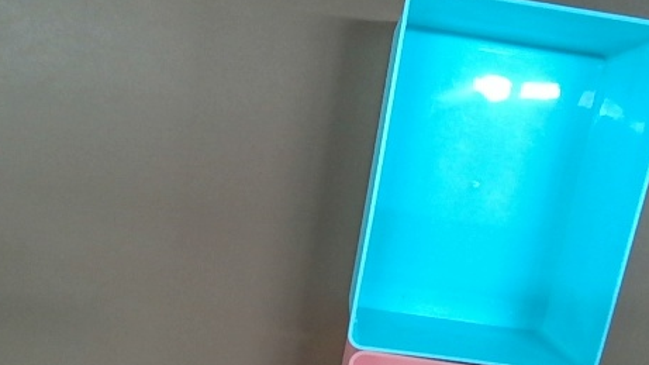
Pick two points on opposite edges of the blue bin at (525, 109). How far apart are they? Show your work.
Physical size ≈ 32.3 cm
Edges: (485, 364), (546, 4)
Apparent size = √((546 - 485)² + (364 - 4)²) = 365 px
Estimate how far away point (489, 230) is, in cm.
58.9
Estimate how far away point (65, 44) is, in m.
0.545
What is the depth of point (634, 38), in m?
0.488
